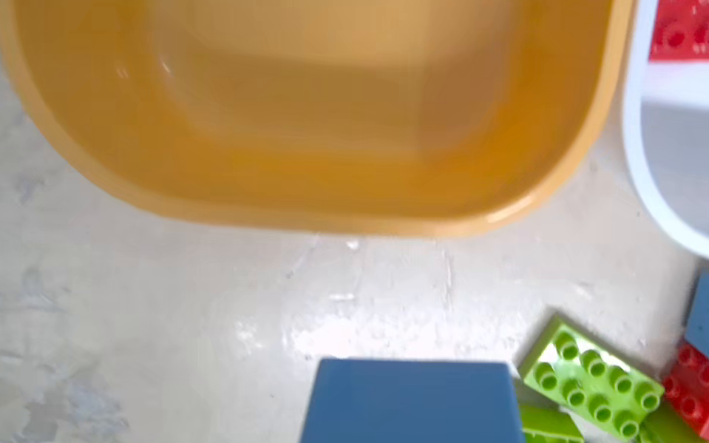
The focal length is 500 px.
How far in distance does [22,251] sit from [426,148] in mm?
167

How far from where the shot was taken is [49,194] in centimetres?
21.3

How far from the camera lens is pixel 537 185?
138 millimetres

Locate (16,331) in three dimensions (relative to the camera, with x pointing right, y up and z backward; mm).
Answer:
(-138, -43, -227)

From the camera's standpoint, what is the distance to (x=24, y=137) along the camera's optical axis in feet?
0.683

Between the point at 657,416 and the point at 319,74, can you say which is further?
the point at 657,416

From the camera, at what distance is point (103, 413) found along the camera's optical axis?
0.235 m

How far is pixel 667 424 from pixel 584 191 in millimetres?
113

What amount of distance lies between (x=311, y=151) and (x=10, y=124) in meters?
0.113

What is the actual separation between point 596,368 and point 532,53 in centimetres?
13.6

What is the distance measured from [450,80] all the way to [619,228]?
10.0cm

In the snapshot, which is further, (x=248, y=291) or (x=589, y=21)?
(x=248, y=291)

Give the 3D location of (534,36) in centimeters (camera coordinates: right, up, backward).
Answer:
(6.6, 6.3, -17.5)

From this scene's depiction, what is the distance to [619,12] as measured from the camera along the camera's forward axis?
126 millimetres

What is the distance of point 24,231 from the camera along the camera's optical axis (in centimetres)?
21.7

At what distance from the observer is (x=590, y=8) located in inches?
5.41

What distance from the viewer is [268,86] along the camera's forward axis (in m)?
0.196

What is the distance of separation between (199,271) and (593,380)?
0.181 m

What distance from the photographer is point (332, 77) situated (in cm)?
19.5

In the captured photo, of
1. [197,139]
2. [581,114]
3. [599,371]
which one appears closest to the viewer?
[581,114]

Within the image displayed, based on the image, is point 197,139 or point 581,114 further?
point 197,139

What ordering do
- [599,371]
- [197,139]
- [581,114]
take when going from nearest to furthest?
[581,114], [197,139], [599,371]

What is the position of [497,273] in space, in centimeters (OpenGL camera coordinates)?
(6.5, -2.2, -21.6)
